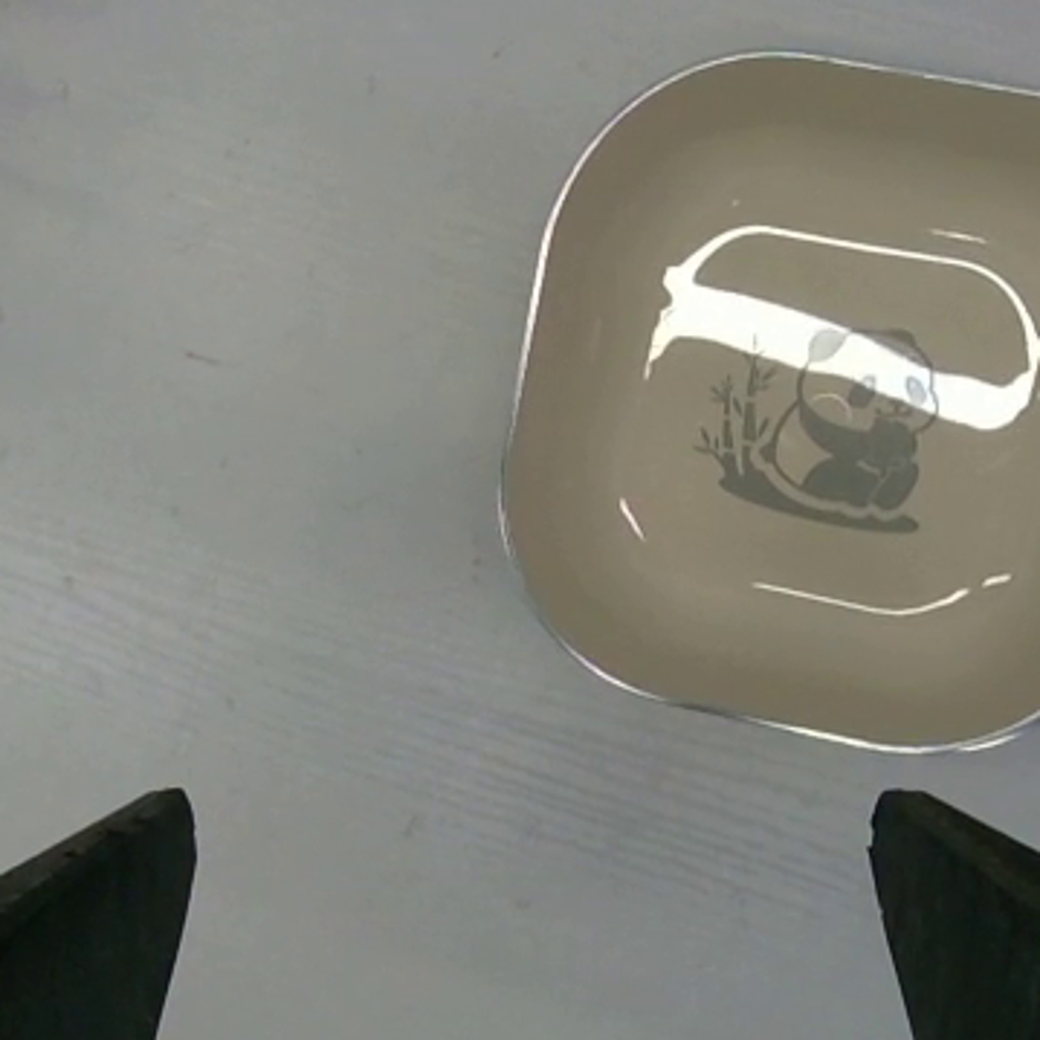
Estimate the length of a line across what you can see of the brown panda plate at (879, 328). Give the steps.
Actual span ≈ 14.5 cm
Opposite edges: (794, 728), (924, 75)
Span in pixels = √((924 - 794)² + (728 - 75)²) = 666 px
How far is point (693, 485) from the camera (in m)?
0.30
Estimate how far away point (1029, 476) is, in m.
0.28
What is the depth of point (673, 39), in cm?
29.6
